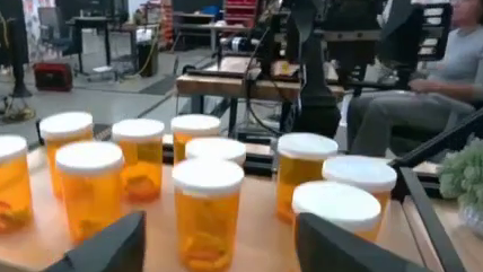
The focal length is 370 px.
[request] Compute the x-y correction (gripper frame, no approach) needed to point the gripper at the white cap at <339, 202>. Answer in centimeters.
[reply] It's 6.7 centimeters to the right and 2.9 centimeters down in the gripper's frame.
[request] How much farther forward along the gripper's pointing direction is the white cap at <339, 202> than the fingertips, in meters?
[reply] 0.080 meters ahead.
